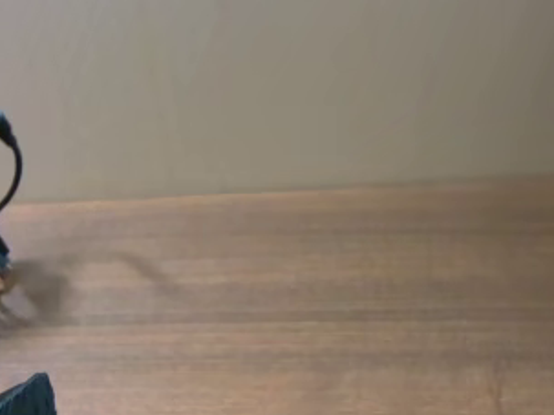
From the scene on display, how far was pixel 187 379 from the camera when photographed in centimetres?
39.3

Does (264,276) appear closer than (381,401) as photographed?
No

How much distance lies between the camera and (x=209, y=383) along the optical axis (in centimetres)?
38.7

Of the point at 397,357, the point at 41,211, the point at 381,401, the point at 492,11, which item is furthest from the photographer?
the point at 41,211

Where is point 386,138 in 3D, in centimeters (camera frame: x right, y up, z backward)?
(11.5, 7.2, -60.5)

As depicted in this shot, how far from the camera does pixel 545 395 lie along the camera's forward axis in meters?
0.332

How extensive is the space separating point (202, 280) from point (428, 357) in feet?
0.668

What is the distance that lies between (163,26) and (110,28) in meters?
0.053

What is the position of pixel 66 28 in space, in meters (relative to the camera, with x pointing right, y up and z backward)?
(-0.204, 0.176, -0.604)

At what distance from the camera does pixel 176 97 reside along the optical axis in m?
0.621

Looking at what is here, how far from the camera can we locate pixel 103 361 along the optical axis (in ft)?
1.385

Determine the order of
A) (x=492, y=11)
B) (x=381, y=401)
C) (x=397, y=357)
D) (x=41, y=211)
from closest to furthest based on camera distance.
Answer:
1. (x=381, y=401)
2. (x=397, y=357)
3. (x=492, y=11)
4. (x=41, y=211)

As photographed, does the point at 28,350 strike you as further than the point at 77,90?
No

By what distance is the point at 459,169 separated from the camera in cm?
60.8

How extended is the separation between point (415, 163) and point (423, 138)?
0.029 metres

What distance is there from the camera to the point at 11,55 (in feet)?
2.057

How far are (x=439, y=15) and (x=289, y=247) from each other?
0.258 metres

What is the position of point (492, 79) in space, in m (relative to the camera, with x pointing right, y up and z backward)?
(0.212, 0.125, -0.559)

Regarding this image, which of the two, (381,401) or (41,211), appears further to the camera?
(41,211)

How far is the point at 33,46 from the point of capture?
24.37 inches

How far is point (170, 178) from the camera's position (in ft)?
2.179

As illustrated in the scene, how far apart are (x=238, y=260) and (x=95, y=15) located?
0.281 m

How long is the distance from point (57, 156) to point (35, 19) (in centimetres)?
14.6
